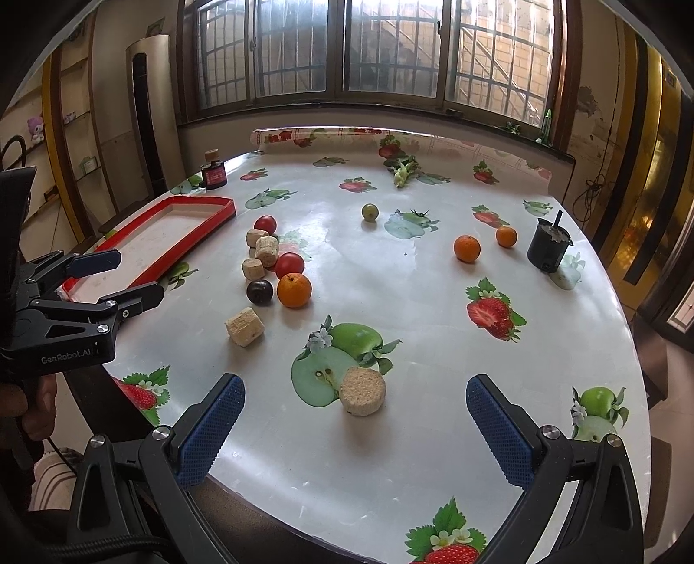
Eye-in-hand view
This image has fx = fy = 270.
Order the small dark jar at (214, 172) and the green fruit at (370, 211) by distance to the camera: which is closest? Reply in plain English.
Between the green fruit at (370, 211) and the small dark jar at (214, 172), the nearer to the camera turns out to be the green fruit.
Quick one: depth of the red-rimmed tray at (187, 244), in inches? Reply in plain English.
The red-rimmed tray at (187, 244) lies at roughly 12.6 in from the camera.
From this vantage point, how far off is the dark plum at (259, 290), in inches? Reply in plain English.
Measured from the camera, the dark plum at (259, 290) is 10.1 in away.
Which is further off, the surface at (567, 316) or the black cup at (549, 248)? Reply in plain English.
Ranking the surface at (567, 316) and the black cup at (549, 248) by depth, the farther comes out as the black cup at (549, 248).
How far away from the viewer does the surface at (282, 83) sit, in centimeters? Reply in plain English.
The distance between the lens and the surface at (282, 83) is 137.7 cm.
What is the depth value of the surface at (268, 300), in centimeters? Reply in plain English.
The surface at (268, 300) is at a depth of 27.2 cm.
